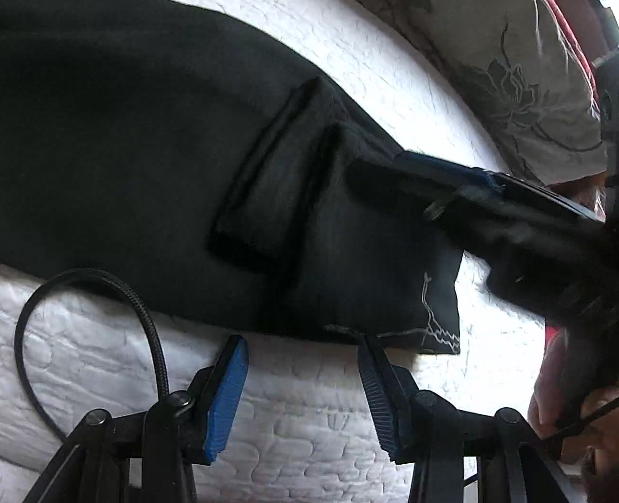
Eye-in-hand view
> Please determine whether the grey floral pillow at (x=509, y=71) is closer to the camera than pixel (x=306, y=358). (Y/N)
N
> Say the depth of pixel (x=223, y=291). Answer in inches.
4in.
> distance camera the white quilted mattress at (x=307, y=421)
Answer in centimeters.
Maybe 14cm.
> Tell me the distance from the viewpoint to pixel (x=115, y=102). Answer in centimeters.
9cm or so.
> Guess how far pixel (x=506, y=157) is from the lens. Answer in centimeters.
About 45cm.
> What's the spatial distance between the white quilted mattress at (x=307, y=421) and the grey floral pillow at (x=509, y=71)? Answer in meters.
Just about 0.49m.
